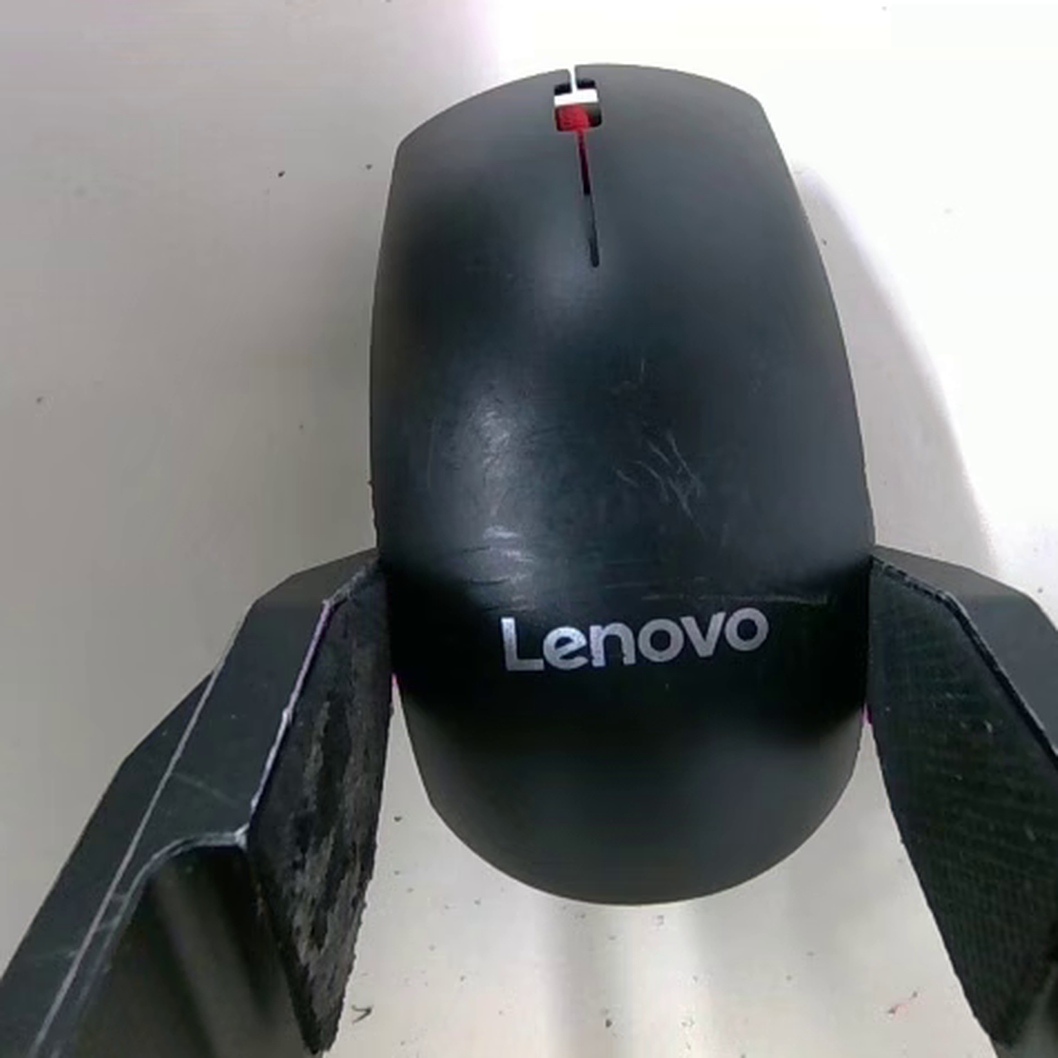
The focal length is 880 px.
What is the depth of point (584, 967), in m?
0.11
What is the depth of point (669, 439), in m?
0.09
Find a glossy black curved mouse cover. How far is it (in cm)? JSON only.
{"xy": [620, 479], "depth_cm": 8.5}
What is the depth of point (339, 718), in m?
0.07
